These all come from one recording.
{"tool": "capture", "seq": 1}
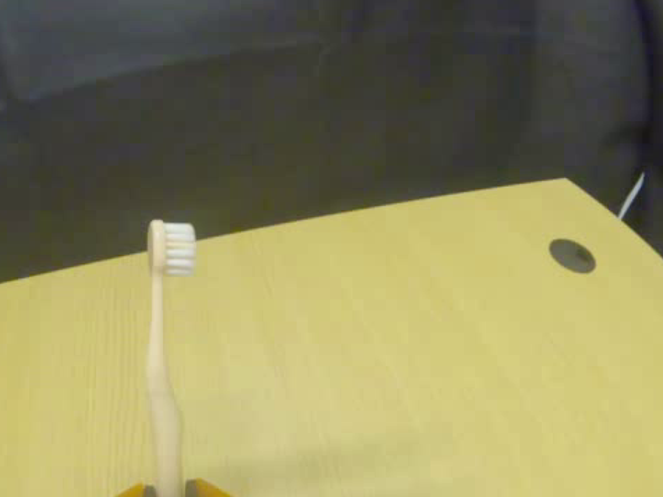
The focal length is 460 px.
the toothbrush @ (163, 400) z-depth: 14.2 cm.
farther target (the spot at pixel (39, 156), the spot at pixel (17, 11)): The spot at pixel (39, 156).
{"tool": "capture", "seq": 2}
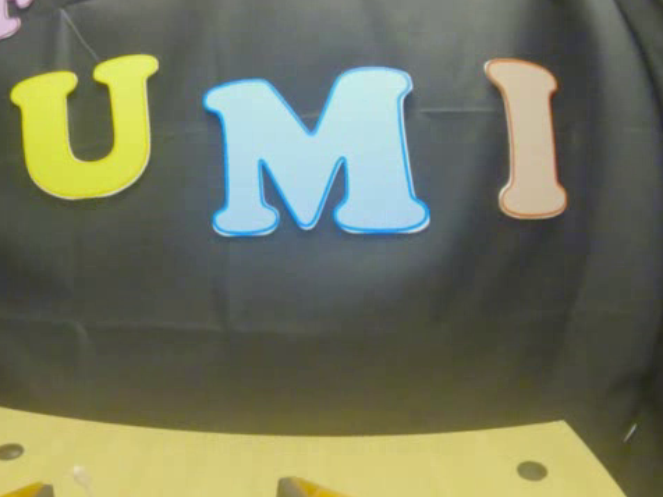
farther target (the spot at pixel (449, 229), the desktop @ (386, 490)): The spot at pixel (449, 229).
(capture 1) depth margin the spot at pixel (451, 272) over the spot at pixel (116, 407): 15.8 cm.
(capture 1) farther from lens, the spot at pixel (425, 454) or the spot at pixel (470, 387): The spot at pixel (470, 387).
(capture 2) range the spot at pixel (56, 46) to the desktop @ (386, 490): 94.5 cm.
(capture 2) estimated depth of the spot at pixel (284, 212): 64.8 cm.
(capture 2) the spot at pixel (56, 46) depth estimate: 60.2 cm.
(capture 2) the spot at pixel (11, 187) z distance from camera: 61.2 cm.
